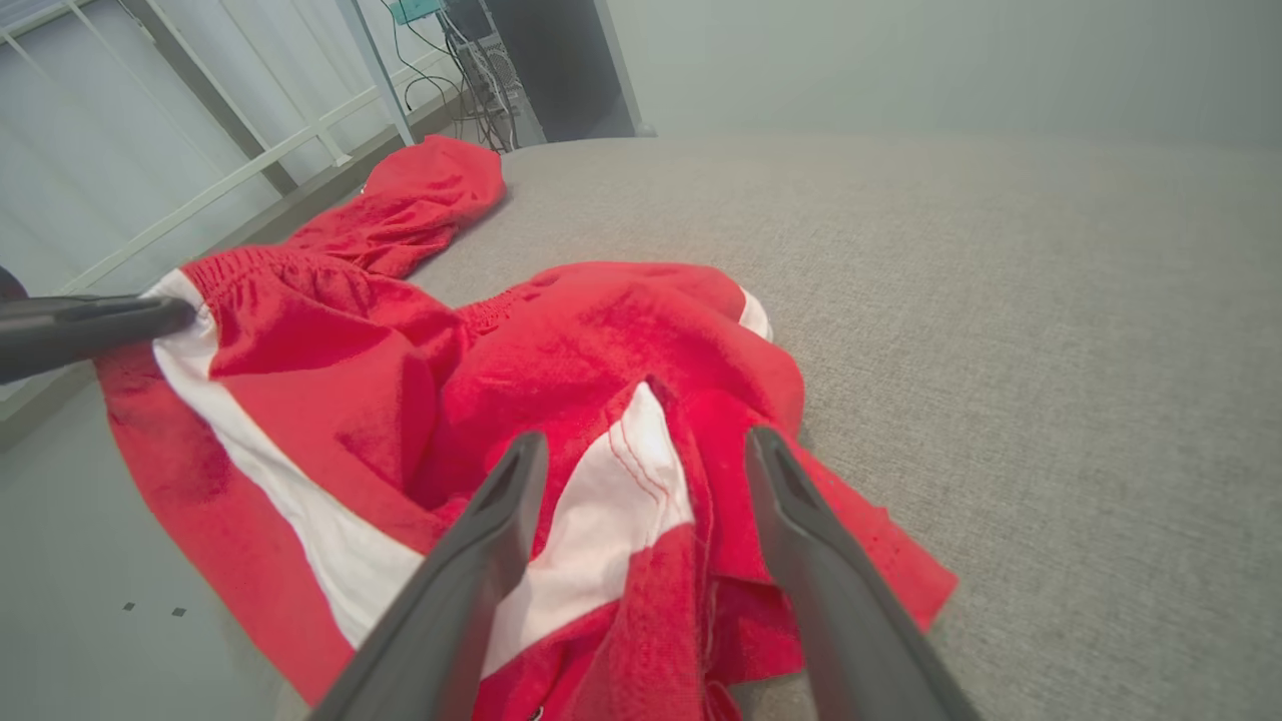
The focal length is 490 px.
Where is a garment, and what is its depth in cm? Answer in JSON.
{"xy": [317, 417], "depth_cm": 13.8}
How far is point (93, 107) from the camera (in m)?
1.403
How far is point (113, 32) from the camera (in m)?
1.403
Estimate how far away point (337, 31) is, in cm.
191.4
